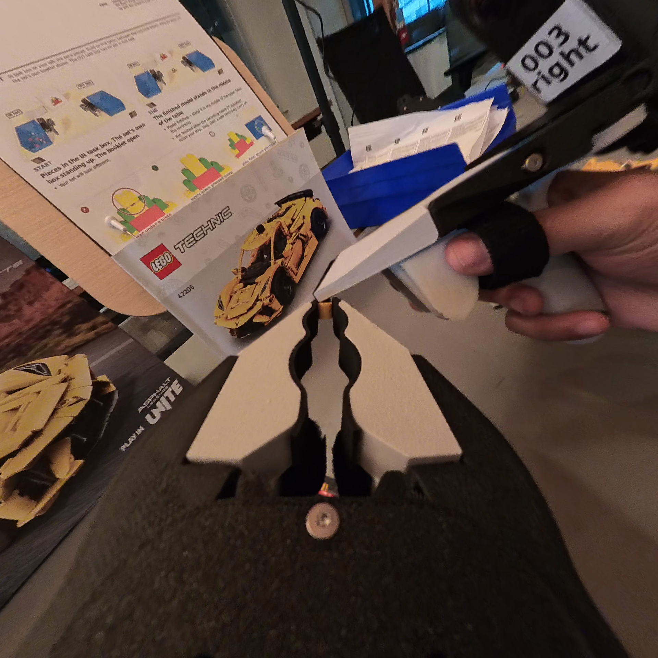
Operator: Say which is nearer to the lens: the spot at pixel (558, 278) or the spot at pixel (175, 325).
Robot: The spot at pixel (558, 278) is nearer the lens.
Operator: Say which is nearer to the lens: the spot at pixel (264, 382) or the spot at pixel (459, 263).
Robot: The spot at pixel (264, 382) is nearer the lens.
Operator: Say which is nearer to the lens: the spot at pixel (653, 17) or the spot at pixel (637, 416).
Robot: The spot at pixel (653, 17) is nearer the lens.
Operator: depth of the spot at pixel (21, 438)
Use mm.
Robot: The depth is 264 mm.
